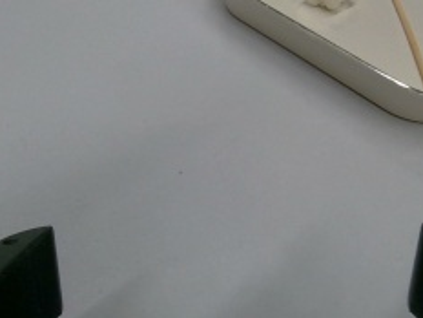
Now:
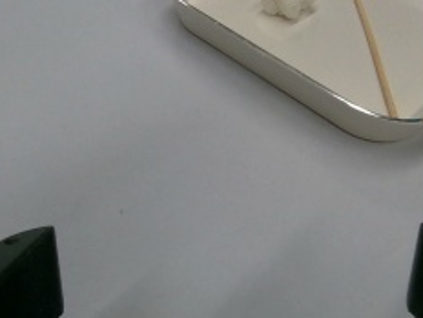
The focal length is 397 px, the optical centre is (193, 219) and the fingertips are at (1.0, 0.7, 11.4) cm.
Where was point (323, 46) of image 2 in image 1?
[363, 34]
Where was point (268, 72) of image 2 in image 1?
[315, 53]
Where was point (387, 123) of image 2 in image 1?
out of view
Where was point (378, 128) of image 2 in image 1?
[419, 107]
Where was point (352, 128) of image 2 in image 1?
[394, 108]
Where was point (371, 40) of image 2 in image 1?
[408, 31]
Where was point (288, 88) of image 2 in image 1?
[333, 68]
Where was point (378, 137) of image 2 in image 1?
[419, 118]
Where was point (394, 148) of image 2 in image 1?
out of view
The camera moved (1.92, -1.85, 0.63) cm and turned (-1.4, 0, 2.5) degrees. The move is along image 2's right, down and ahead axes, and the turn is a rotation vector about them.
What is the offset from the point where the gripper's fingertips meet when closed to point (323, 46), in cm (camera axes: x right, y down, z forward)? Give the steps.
Same point in image 1: (363, 34)
Lens distortion: small
Without the rotation = (363, 34) rotated by (1.4, 0, -2.5) degrees = (357, 15)
Parallax in x = 357 - 323 = 34 px
Pixels from centre = 357 - 193 = 164 px
Depth = (focal length × move right - pixels from centre × move ahead) / parallax = (397 × 1.92 - 164 × 0.63) / 34 = (762.24 - 103.32) / 34 = 658.92 / 34 = 19.4 cm
Right of the camera = (x - centre x) × depth / focal length = (323 - 193) × 19.4 / 397 = 6.4 cm
Down from the camera = (y - centre y) × depth / focal length = (46 - 219) × 19.4 / 397 = -8.5 cm
Offset = (right, down, depth) - fingertips = (6.4, -8.5, 19.4) - (1.0, 0.7, 11.4) = (5.4, -9.2, 8.0) cm
Between the fingers? no
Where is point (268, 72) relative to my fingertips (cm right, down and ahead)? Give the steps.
Same point in image 1: (315, 53)
Lens distortion: small
Without the rotation = (315, 53) rotated by (1.4, 0, -2.5) degrees = (309, 36)
Parallax in x = 309 - 268 = 41 px
Pixels from centre = 309 - 193 = 116 px
Depth = (focal length × move right - pixels from centre × move ahead) / parallax = (397 × 1.92 - 116 × 0.63) / 41 = (762.24 - 73.08) / 41 = 689.16 / 41 = 16.8 cm
Right of the camera = (x - centre x) × depth / focal length = (268 - 193) × 16.8 / 397 = 3.2 cm
Down from the camera = (y - centre y) × depth / focal length = (72 - 219) × 16.8 / 397 = -6.2 cm
Offset = (right, down, depth) - fingertips = (3.2, -6.2, 16.8) - (1.0, 0.7, 11.4) = (2.2, -6.9, 5.4) cm
Between the fingers? no
